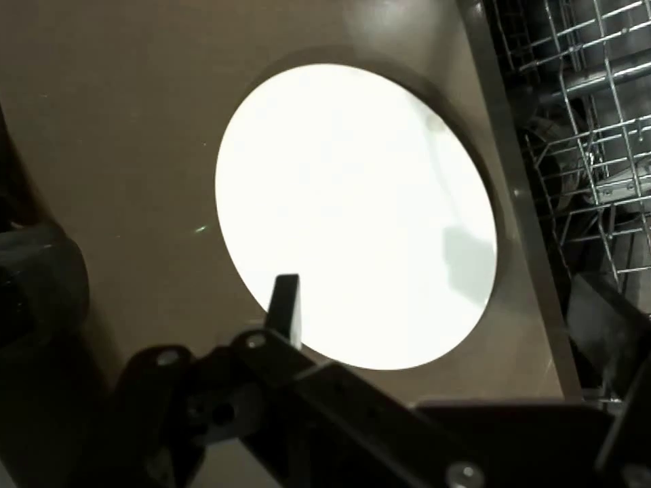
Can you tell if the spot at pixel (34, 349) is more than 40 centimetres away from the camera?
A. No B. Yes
B
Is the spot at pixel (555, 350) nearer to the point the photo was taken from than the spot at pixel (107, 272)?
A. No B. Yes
B
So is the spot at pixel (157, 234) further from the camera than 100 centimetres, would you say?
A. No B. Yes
A
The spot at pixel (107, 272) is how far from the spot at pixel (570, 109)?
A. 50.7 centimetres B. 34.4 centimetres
A
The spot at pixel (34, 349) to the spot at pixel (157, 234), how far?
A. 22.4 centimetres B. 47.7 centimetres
A
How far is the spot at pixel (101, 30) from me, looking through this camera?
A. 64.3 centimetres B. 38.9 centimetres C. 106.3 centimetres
B
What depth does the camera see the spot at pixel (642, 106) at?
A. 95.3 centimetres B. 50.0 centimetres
B
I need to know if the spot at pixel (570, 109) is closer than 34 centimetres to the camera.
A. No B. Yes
A
